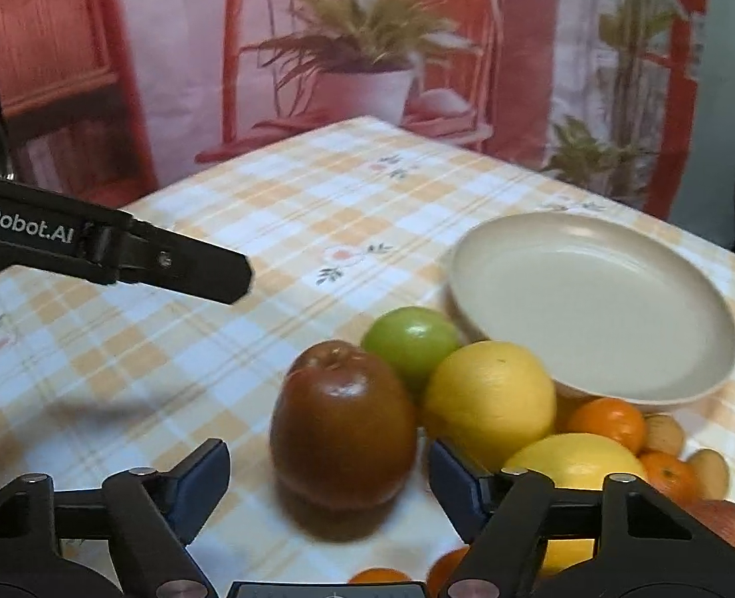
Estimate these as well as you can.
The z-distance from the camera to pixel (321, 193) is 0.45 meters.
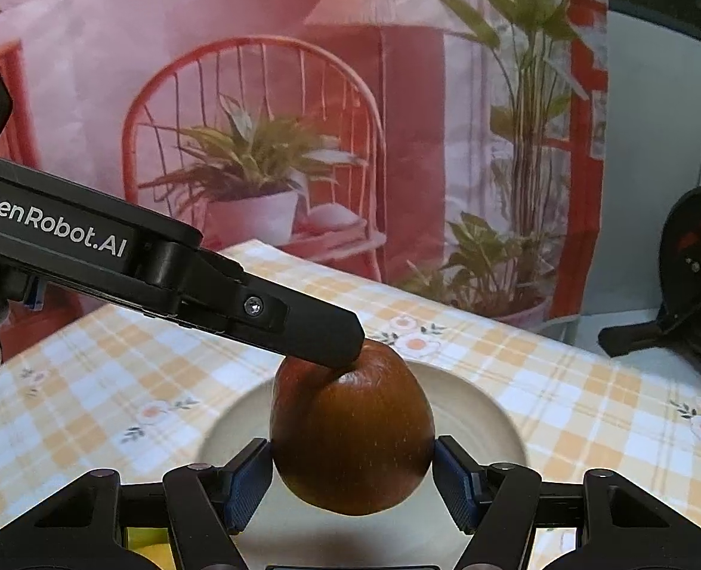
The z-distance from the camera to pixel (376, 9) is 0.60 meters.
